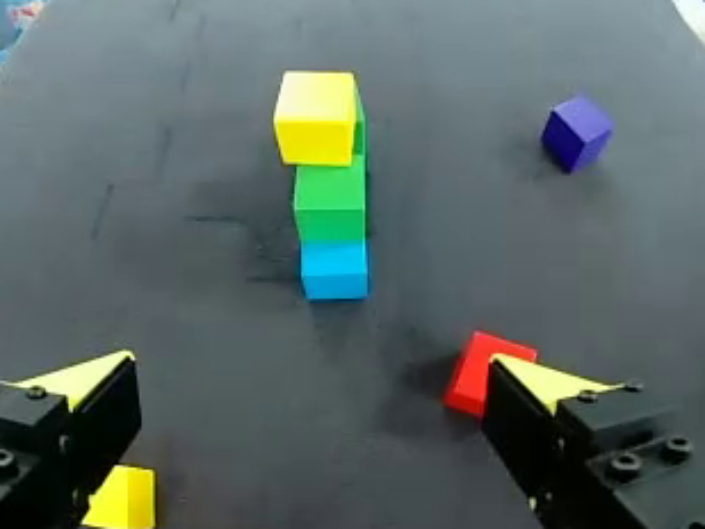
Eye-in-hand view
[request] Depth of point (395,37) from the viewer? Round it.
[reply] approx. 33 centimeters
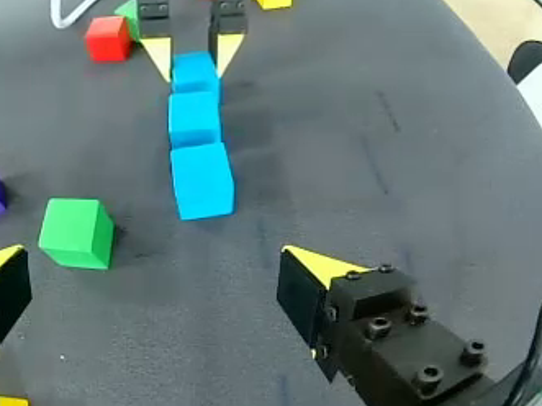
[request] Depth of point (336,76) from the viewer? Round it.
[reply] approx. 26 centimeters
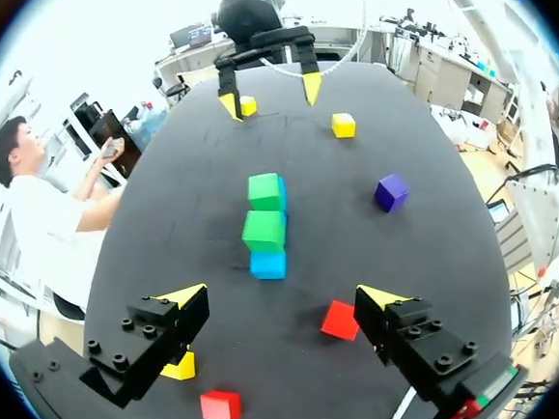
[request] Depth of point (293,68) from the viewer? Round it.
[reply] approx. 54 centimeters
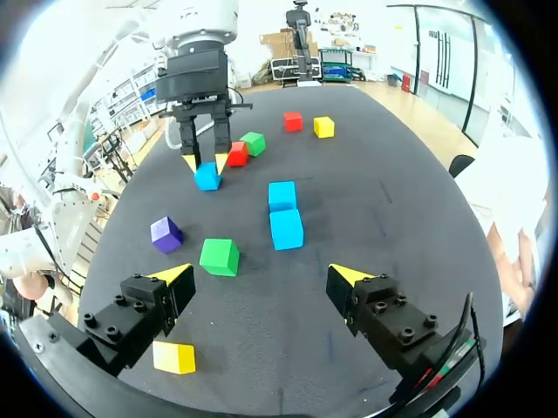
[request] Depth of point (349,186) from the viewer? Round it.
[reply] approx. 23 centimeters
